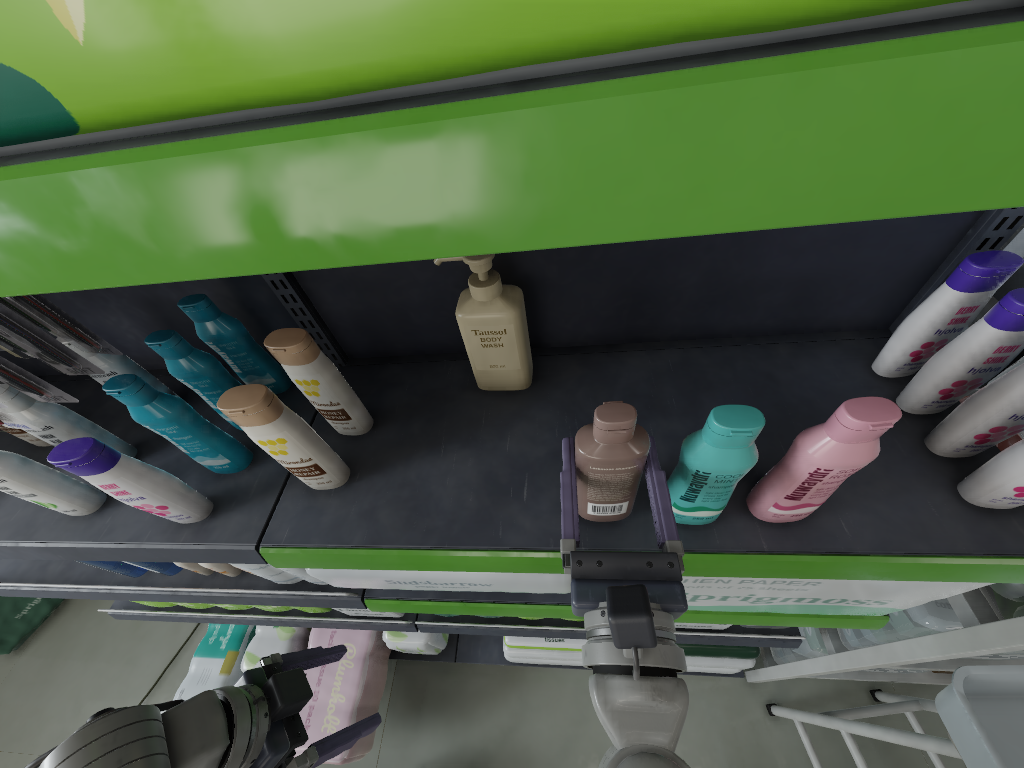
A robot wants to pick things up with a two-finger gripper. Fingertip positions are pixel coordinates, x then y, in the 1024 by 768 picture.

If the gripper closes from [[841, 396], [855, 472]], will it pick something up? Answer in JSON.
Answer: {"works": true}

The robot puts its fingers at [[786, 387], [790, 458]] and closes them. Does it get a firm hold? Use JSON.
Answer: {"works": false, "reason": "misses"}

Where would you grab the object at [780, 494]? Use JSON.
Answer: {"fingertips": [[818, 412], [880, 454]]}

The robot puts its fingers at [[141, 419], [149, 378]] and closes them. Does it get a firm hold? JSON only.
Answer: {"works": true}

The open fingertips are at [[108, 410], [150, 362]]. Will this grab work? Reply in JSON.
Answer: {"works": false, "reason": "slips"}

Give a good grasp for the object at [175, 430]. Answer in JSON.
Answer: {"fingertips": [[121, 421], [167, 380]]}

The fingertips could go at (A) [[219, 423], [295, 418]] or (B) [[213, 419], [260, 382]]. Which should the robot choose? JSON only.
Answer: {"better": "A", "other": "slips"}

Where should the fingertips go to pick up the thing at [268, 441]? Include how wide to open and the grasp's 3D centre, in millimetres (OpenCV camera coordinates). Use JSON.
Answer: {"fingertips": [[241, 445], [280, 388]], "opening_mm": 75, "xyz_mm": [-268, 34, 420]}

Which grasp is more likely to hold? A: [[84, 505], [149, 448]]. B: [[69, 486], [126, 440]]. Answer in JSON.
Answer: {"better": "B", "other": "misses"}

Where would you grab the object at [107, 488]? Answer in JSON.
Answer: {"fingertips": [[84, 487], [115, 444]]}

